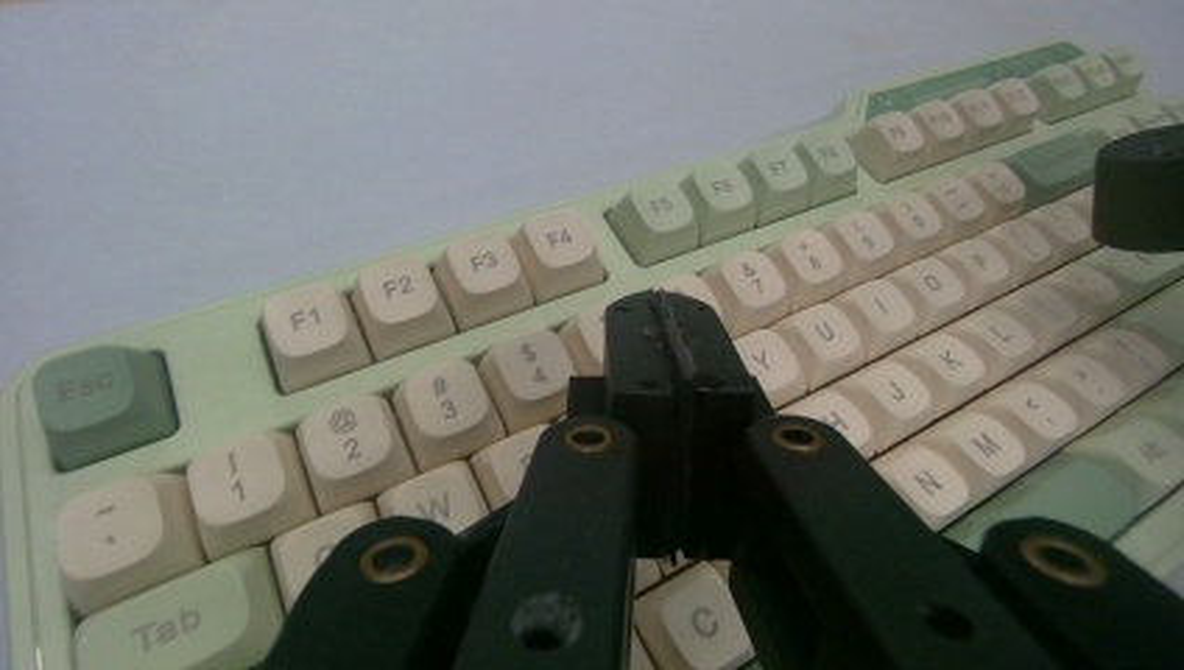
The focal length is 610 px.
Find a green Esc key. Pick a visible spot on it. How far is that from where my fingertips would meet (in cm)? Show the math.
Where the fingertips would meet: pixel (646, 346), depth ≈ 11.2 cm
Green Esc key: pixel (101, 386), depth ≈ 10.7 cm
Ahead = object depth - fingertip depth = 10.7 - 11.2 = -0.5 cm
Right of the fingertips ≈ -9.7 cm
Down from the fingertips ≈ 0.7 cm
Straight-line distance = √(ahead² + right² + down²) = √((-0.5)² + (-9.7)² + 0.7²) = 9.7 cm
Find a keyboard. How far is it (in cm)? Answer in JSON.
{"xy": [342, 400], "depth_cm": 11.3}
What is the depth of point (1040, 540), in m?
0.057
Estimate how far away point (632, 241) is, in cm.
15.1
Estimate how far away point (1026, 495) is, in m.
0.127
